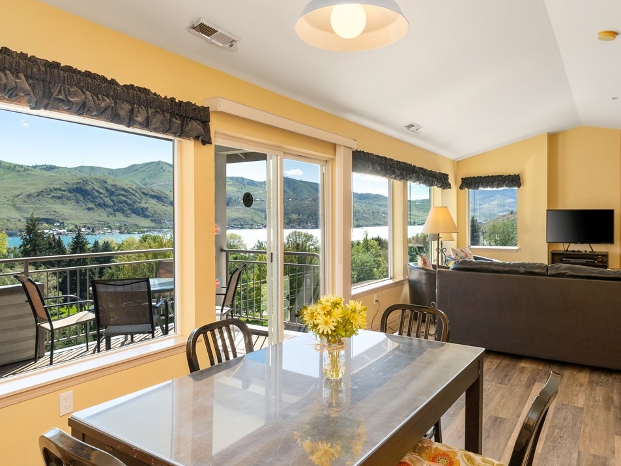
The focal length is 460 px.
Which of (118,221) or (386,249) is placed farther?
(386,249)

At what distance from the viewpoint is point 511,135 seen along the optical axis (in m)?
6.69

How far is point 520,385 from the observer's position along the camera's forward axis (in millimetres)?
3550

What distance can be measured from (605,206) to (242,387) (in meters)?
6.88

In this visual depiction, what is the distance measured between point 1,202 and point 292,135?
2171 millimetres

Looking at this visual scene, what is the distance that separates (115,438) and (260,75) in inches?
109

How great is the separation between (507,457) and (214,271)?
6.98 ft

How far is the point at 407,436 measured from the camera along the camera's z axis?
4.30 ft

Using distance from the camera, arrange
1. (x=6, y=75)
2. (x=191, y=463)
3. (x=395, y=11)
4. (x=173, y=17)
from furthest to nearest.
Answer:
(x=173, y=17) → (x=6, y=75) → (x=395, y=11) → (x=191, y=463)

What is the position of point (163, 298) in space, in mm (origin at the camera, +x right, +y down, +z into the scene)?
(-980, 448, 3183)

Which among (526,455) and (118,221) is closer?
(526,455)

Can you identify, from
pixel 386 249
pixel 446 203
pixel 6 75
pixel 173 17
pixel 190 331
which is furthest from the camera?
pixel 446 203

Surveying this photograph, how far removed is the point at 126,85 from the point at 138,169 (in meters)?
0.60

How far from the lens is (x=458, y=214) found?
25.1 feet

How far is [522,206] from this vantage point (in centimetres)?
711

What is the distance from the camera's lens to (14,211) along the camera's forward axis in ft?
8.35

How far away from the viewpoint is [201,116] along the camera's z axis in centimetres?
299

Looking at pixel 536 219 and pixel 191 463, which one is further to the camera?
pixel 536 219

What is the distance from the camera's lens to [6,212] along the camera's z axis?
2518mm

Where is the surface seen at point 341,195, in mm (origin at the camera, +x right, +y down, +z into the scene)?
(319, -366, 4600)

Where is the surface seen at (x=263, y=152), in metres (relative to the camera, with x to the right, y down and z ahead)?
(-0.37, -0.65, 3.81)

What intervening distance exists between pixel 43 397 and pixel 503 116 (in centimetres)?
549

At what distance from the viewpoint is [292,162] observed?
4143mm
